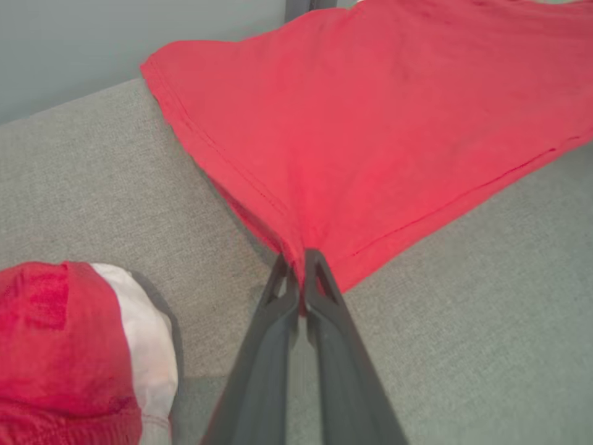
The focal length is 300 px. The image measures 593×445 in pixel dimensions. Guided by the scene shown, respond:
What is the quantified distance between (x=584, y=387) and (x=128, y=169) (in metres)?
0.37

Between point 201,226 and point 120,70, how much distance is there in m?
0.45

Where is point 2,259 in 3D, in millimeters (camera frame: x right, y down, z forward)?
(-193, 24, 198)

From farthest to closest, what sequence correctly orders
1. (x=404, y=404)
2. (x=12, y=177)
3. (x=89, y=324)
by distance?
(x=12, y=177) > (x=404, y=404) > (x=89, y=324)

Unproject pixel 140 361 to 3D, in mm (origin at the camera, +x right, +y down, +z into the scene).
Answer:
(-83, 75, 160)

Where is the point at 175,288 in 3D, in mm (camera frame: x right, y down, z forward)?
(-77, 43, 196)

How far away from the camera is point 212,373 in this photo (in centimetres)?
18.0

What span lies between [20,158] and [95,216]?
0.281ft

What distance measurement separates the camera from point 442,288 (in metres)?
0.21

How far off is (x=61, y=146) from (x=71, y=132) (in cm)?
1.5

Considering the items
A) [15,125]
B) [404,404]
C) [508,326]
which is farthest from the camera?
[15,125]

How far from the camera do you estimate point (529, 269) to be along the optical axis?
21.6 cm

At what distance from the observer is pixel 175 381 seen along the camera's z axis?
0.552 ft

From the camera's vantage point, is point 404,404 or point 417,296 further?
point 417,296

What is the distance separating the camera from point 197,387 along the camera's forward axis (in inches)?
6.97

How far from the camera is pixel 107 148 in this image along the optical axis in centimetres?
23.6

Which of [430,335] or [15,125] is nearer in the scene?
[430,335]

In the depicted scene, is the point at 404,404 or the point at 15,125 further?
the point at 15,125

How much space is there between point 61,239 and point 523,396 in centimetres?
33.1

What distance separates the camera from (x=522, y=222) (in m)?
0.23

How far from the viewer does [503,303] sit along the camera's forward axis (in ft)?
0.68

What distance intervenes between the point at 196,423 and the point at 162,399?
0.085 ft

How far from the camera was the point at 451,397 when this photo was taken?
185 millimetres
